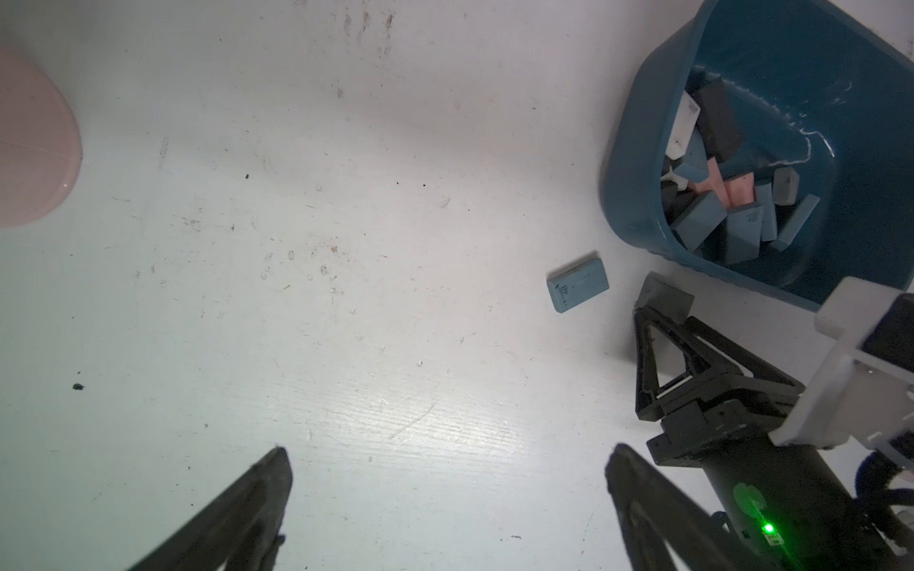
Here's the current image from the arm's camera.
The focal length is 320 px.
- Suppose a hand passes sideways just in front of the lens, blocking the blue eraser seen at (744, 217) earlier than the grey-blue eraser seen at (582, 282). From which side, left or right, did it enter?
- right
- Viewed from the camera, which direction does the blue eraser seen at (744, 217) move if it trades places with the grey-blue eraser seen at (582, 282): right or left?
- left
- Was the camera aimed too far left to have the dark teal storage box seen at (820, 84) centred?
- yes
